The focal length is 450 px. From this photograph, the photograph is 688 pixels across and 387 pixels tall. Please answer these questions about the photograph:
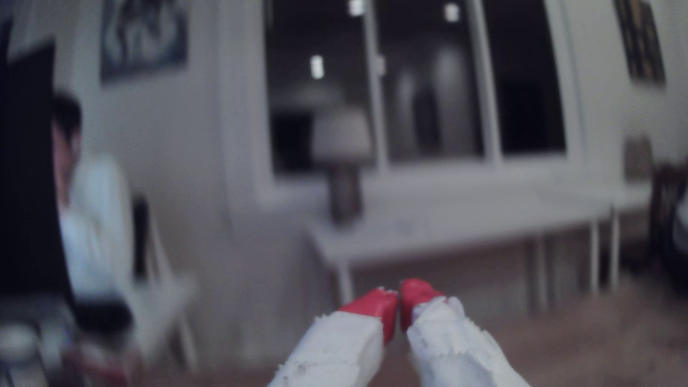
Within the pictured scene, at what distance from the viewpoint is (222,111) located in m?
1.130

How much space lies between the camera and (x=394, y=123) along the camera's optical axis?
125.7 centimetres

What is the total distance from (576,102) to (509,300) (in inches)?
28.63

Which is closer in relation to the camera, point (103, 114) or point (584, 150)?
point (103, 114)

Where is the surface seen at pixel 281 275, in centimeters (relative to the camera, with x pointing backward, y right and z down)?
(-121.6, -22.3, 20.4)

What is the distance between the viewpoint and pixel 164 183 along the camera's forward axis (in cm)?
111.8

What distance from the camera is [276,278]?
1.213m

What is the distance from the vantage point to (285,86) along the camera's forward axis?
3.809ft

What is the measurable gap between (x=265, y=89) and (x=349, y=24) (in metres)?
0.303

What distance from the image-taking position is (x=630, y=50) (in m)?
1.381

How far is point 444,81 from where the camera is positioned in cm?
127.2

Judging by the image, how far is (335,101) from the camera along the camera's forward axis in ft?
3.923

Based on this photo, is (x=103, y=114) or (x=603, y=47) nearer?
(x=103, y=114)

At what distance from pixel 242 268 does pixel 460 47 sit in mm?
926

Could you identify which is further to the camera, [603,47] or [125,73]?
[603,47]

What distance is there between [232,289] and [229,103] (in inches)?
20.46

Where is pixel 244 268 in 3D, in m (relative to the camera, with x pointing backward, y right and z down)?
(-1.192, -0.325, 0.186)

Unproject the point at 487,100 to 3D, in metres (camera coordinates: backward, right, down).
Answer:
(-1.299, 0.391, -0.319)

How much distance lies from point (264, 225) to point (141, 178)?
0.384m

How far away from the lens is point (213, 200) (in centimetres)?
115.3

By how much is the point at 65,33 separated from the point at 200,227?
80.1cm
